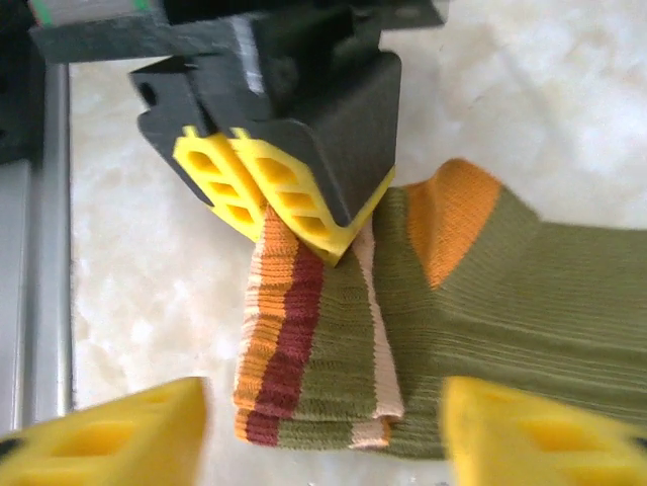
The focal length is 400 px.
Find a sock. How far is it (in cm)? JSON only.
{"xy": [317, 382], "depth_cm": 11.2}
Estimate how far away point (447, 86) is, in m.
0.187
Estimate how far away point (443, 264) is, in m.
0.137
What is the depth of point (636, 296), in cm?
13.3
